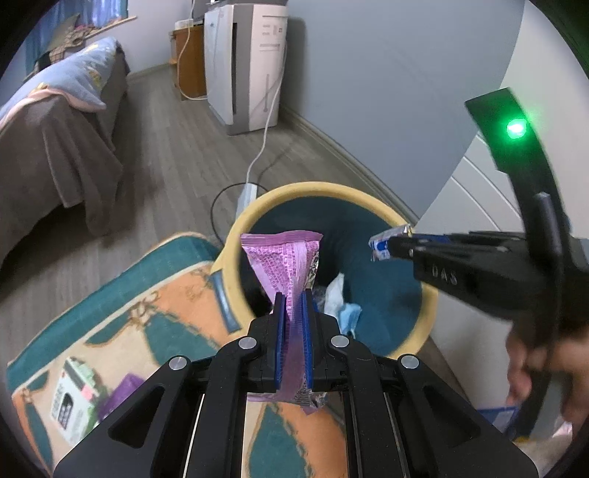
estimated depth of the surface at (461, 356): 37 centimeters
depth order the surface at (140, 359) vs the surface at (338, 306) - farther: The surface at (338, 306)
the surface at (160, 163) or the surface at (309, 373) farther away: The surface at (160, 163)
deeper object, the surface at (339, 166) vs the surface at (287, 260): The surface at (339, 166)
